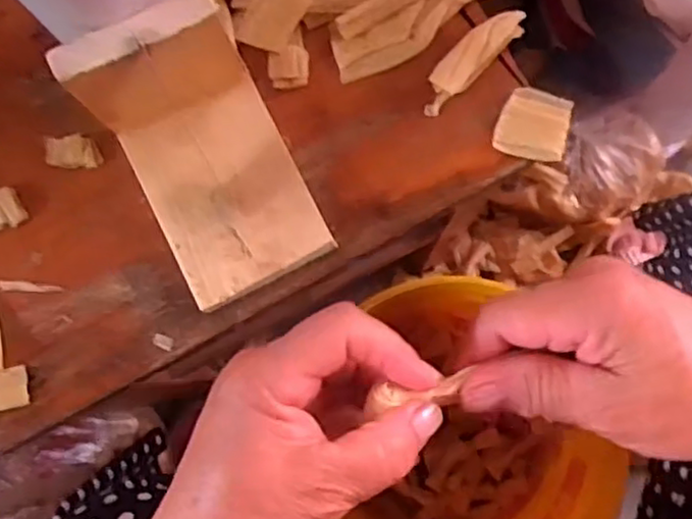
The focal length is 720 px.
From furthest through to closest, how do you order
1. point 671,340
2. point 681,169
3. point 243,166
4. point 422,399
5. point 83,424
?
point 681,169 > point 83,424 > point 243,166 > point 422,399 > point 671,340

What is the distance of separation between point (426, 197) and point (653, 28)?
0.342m

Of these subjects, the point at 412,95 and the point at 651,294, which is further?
the point at 412,95

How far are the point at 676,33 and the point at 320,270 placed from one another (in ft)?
1.341

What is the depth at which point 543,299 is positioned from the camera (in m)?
0.259

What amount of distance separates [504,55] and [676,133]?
0.504 m

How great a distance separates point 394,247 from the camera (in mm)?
562

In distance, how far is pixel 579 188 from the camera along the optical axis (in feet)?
2.409

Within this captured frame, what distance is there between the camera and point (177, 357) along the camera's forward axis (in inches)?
14.83

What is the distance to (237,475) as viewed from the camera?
24.6 centimetres

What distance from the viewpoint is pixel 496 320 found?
0.876 feet

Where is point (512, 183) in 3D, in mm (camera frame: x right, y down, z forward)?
(174, -80, 745)

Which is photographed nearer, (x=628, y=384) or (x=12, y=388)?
(x=628, y=384)

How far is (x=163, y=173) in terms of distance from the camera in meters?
0.380

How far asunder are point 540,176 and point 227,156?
1.450 ft

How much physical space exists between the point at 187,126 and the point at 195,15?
2.85 inches

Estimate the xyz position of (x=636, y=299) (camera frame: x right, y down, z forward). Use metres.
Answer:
(0.101, 0.014, 0.246)

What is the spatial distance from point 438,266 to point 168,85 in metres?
0.479

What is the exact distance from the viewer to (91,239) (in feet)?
1.291

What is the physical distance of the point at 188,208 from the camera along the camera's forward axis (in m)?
0.374

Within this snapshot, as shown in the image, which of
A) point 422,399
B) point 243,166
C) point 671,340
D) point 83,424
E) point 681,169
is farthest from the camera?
point 681,169

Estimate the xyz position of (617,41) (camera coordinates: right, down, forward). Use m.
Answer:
(0.247, -0.199, 0.645)
